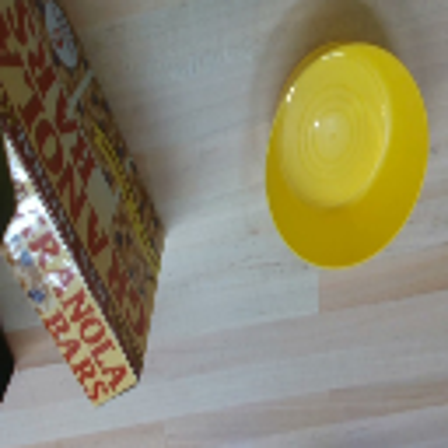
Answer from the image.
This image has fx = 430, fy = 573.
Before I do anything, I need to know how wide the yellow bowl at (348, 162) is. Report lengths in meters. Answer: 0.11 meters.
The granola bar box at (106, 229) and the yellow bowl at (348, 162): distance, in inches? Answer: 7 inches.
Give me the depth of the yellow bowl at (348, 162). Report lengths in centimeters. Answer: 34 centimeters.
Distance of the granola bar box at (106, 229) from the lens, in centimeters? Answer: 27 centimeters.
